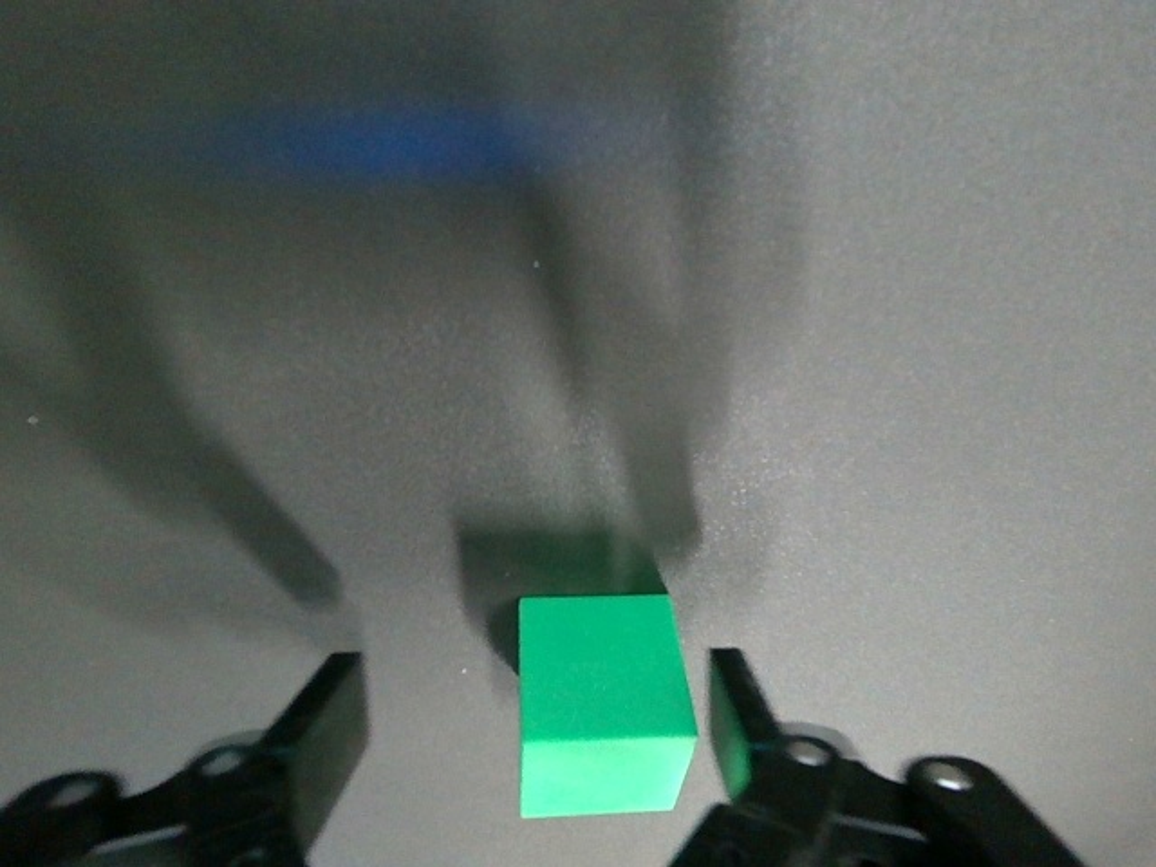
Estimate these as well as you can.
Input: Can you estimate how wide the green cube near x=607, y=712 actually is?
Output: 3.5 centimeters wide.
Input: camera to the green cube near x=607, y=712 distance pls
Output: It's roughly 14.1 centimeters from the lens.
